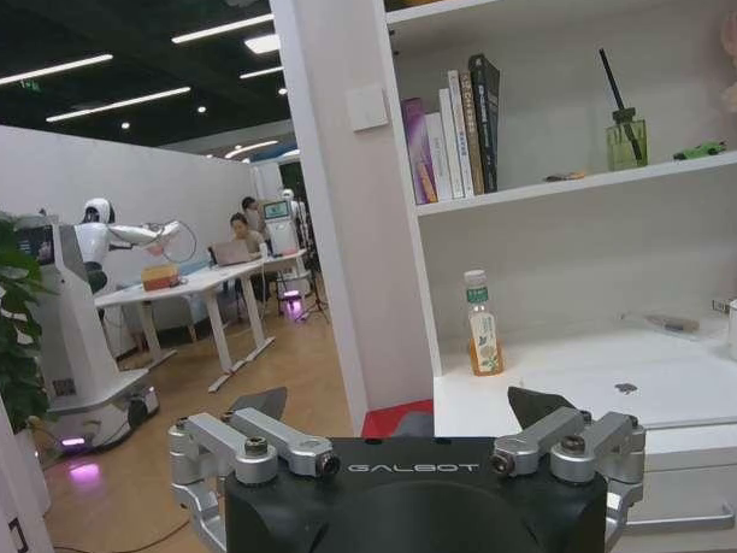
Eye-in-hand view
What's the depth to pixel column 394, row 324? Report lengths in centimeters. 119.5 cm
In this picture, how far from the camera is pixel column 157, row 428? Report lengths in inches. 110.8 in
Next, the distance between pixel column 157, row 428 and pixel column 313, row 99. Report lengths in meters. 2.428 m
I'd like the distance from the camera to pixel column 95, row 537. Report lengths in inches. 73.6 in
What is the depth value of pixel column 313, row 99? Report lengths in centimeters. 112.2 cm
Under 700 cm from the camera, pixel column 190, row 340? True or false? true
